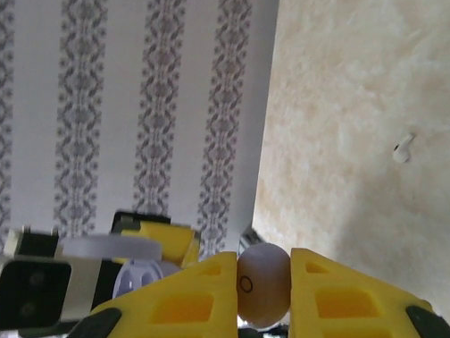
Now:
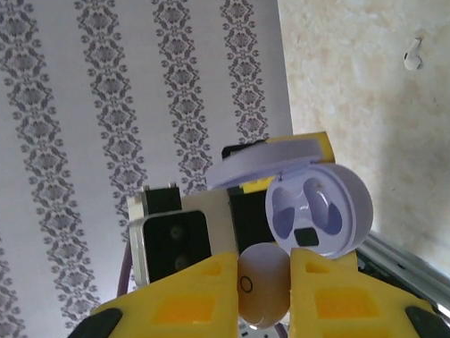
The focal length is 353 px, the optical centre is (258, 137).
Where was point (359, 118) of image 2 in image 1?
[332, 185]
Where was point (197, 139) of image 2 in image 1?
[160, 156]
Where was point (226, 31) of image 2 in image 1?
[216, 55]
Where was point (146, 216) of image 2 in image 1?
moved
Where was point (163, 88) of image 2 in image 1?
[137, 97]
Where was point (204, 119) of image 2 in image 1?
[172, 137]
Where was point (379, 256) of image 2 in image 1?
hidden
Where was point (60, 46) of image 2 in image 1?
[35, 26]
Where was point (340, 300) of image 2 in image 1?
on the gripper
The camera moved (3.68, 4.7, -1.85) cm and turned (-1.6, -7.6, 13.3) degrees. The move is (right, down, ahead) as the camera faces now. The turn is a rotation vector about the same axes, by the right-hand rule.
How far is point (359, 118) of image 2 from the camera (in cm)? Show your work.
Match in image 1: (332, 185)
Lens distortion: small
With the camera's turn undone = (332, 185) rotated by (1.6, 7.6, -13.3) degrees = (390, 152)
Disparity in y = 152 - 118 = 34 px
Pixels from centre = 152 - 137 = 15 px
Depth = (focal length * move down - pixels from centre * move ahead) / disparity = (353 * 4.7 - 15 * (-1.85)) / 34 = (1659.1 - (-27.75)) / 34 = 1686.85 / 34 = 49.6 cm
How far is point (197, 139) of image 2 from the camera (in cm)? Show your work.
Match in image 1: (160, 156)
Lens distortion: small
With the camera's turn undone = (160, 156) rotated by (1.6, 7.6, -13.3) degrees = (214, 162)
Disparity in y = 162 - 139 = 23 px
Pixels from centre = 162 - 137 = 25 px
Depth = (focal length * move down - pixels from centre * move ahead) / disparity = (353 * 4.7 - 25 * (-1.85)) / 23 = (1659.1 - (-46.25)) / 23 = 1705.35 / 23 = 74.1 cm
